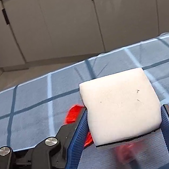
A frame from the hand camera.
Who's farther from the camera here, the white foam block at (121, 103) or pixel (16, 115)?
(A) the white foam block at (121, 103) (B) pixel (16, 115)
B
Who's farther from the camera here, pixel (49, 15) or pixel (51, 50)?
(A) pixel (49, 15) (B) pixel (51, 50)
B
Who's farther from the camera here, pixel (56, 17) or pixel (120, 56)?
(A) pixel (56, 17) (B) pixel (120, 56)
A
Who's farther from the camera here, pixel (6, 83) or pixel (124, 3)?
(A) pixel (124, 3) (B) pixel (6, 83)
B
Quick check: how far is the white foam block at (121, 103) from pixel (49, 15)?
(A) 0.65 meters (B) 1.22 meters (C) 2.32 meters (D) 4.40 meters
B
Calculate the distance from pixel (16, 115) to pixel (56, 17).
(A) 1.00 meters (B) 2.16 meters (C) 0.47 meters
A
